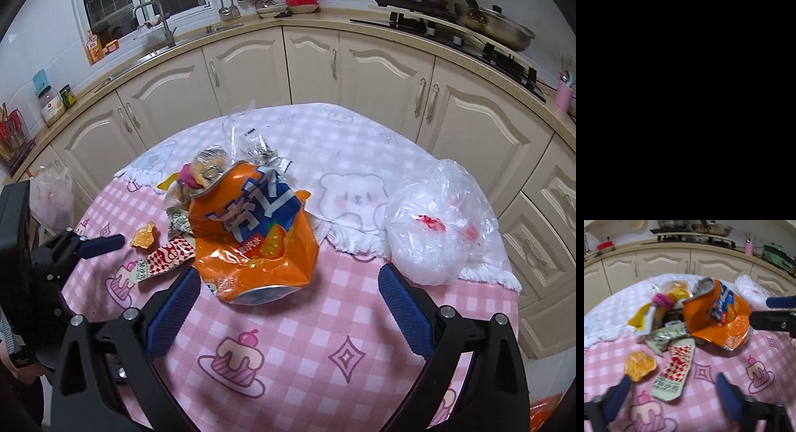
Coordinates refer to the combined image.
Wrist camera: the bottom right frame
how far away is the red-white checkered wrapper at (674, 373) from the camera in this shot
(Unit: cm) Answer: It's 12.0 centimetres away.
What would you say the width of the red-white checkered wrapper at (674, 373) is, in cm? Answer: Just about 2.5 centimetres.
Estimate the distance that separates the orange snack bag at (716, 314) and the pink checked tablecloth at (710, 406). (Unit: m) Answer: Looks like 0.113 metres.
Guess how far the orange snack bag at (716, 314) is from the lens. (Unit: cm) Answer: I'd estimate 14.6 centimetres.
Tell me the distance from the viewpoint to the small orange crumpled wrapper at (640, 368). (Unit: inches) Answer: Approximately 5.0 inches.
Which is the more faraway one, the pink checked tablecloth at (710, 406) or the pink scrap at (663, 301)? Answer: That's the pink scrap.
